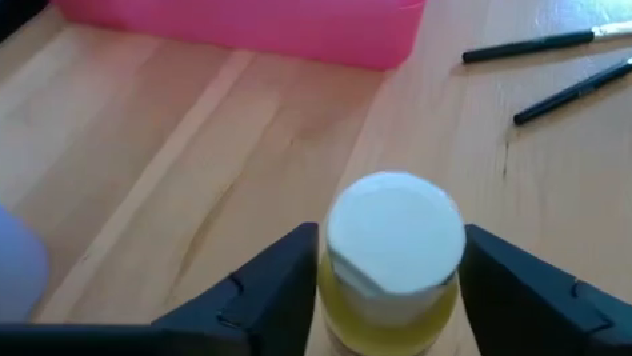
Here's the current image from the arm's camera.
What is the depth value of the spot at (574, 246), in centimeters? 18.1 cm
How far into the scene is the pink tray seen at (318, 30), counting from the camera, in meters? 0.233 m
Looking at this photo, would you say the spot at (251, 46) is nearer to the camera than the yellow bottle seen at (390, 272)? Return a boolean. false
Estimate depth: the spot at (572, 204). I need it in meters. 0.192 m
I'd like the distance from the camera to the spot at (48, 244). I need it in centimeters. 20.2 cm
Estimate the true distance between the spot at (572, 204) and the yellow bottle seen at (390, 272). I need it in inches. 6.1 in
